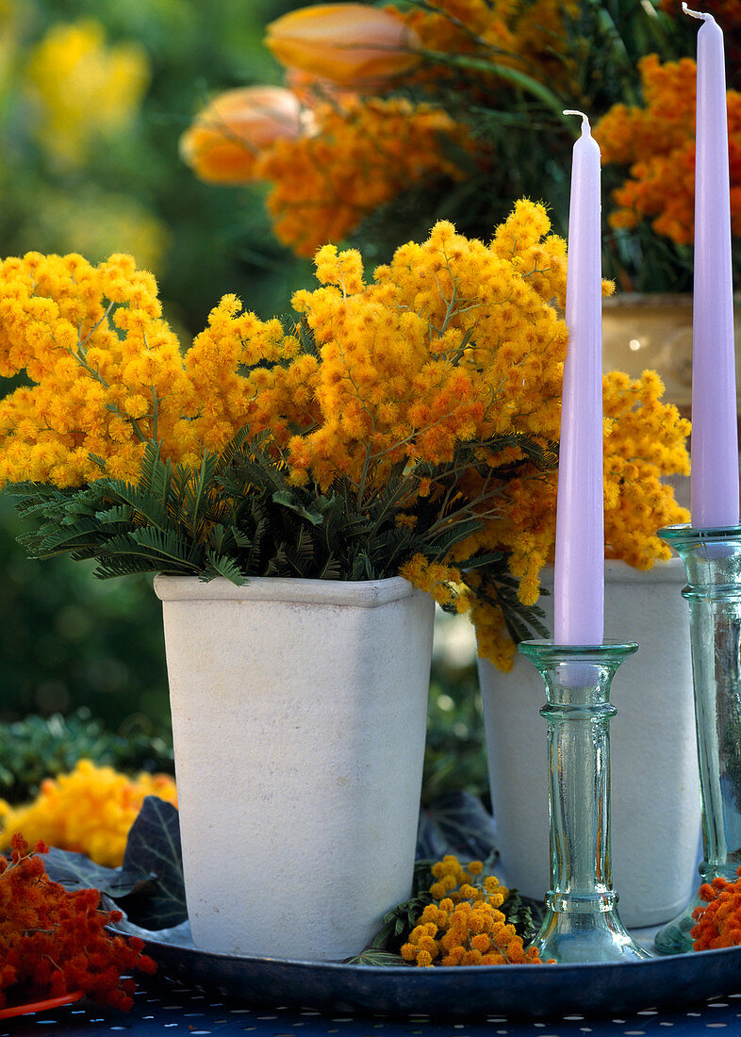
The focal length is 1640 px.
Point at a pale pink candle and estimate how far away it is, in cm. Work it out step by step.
Position in the image: (583, 415)
Endpoints: (578, 643), (583, 116)
Size in pixels = sqrt((583 - 578)**2 + (643 - 116)**2) = 527 px
Real size ~ 23.4 cm
Distance = focal length * real size / size in pixels = 1640 * 23.4 / 527 = 72.8 cm
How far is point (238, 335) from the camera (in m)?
0.761
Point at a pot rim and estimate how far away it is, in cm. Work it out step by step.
Position in the image: (286, 591)
Endpoints: (154, 584), (425, 595)
Size in pixels = sqrt((425 - 154)**2 + (595 - 584)**2) = 271 px
Real size ~ 12.2 cm
Distance = focal length * real size / size in pixels = 1640 * 12.2 / 271 = 73.8 cm
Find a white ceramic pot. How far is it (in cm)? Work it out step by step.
Position in the image: (298, 756)
Endpoints: (294, 958), (301, 582)
Size in pixels = sqrt((301 - 294)**2 + (958 - 582)**2) = 376 px
Real size ~ 17.4 cm
Distance = focal length * real size / size in pixels = 1640 * 17.4 / 376 = 75.9 cm
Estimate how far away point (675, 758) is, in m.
0.861
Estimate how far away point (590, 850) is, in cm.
72.7
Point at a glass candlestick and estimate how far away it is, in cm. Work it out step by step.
Position in the image: (578, 802)
Endpoints: (575, 647), (584, 958)
Size in pixels = sqrt((584 - 575)**2 + (958 - 647)**2) = 311 px
Real size ~ 13.8 cm
Distance = focal length * real size / size in pixels = 1640 * 13.8 / 311 = 72.8 cm
